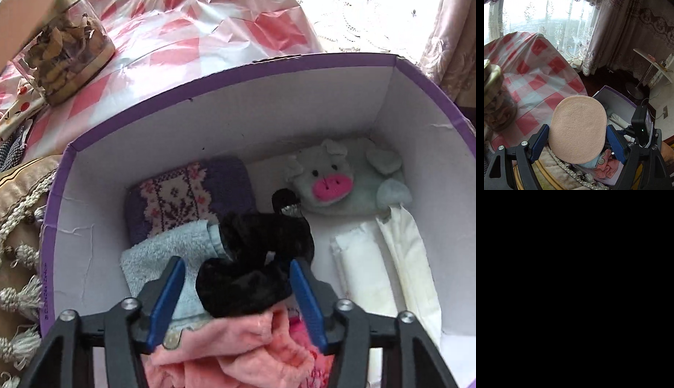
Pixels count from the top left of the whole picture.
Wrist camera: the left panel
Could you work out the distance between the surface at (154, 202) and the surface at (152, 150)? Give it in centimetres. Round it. 5 cm
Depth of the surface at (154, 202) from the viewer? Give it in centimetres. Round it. 21 cm
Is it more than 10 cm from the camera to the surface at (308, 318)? no
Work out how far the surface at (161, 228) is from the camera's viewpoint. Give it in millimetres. 204 mm
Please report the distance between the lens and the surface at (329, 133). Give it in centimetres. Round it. 21 cm
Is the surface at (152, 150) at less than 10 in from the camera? yes
